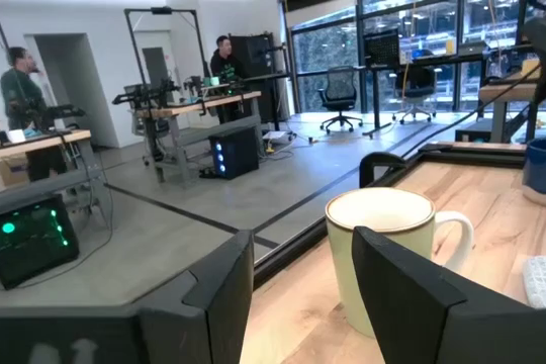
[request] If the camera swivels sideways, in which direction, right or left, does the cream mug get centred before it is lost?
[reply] right
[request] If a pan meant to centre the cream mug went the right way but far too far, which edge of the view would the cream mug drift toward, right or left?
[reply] left
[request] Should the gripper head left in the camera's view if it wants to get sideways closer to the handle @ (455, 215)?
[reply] no
